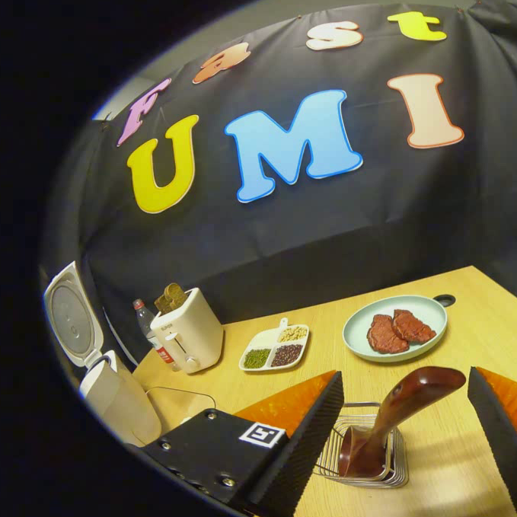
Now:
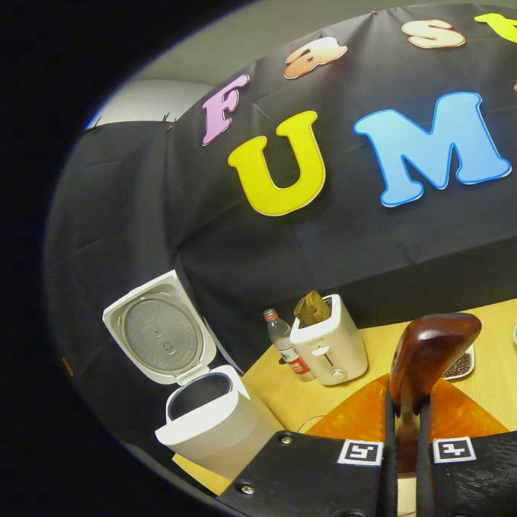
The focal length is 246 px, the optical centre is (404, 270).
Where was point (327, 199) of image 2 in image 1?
[195, 197]
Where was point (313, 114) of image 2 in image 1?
[196, 118]
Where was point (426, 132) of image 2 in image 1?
[284, 131]
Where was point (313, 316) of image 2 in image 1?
[169, 305]
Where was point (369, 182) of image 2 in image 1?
[231, 179]
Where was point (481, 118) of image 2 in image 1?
[340, 114]
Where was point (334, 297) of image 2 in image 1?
[195, 290]
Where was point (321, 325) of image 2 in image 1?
[172, 313]
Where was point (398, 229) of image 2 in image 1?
[252, 224]
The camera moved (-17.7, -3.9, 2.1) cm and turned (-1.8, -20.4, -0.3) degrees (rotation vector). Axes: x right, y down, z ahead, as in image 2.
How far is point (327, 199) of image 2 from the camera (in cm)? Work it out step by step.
In image 1: (195, 197)
Lens distortion: too large to triangulate
Estimated depth ≈ 62.8 cm
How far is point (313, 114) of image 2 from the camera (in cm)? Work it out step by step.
In image 1: (196, 118)
Lens distortion: too large to triangulate
Estimated depth ≈ 53.8 cm
